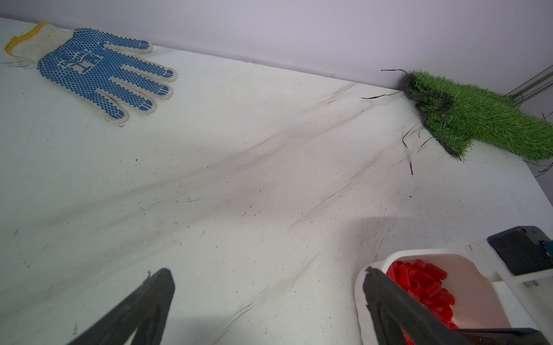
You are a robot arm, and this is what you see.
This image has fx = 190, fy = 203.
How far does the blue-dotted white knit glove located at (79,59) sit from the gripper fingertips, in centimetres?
Approximately 42.1 centimeters

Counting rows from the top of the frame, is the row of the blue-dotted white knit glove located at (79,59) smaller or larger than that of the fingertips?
Smaller

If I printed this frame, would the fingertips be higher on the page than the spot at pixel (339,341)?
Yes

